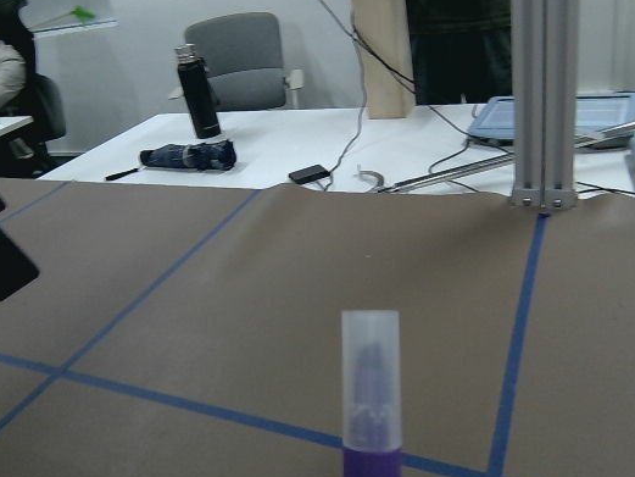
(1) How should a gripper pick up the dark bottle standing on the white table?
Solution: Grip it around the middle of its body and keep it upright while lifting.
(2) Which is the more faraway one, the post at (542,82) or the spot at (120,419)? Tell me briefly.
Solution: The post at (542,82) is further away.
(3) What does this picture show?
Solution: A clear and purple pen-like object stands in front of a brown surface marked with blue lines, with a white table and an office chair behind it.
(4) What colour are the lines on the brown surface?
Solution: Blue
